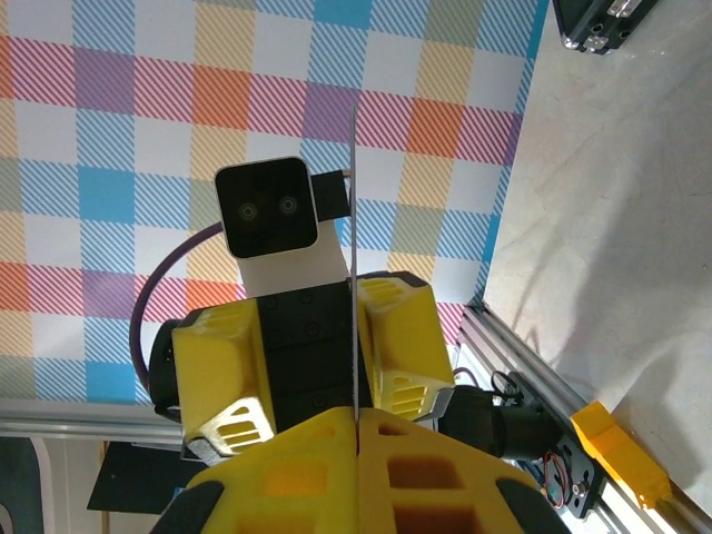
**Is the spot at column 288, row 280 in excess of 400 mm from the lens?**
No

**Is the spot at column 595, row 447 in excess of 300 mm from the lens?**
Yes

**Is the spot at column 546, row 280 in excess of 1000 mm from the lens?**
No

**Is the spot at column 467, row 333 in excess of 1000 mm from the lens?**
No

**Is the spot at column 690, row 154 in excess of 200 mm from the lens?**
Yes

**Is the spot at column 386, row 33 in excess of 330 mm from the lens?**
Yes

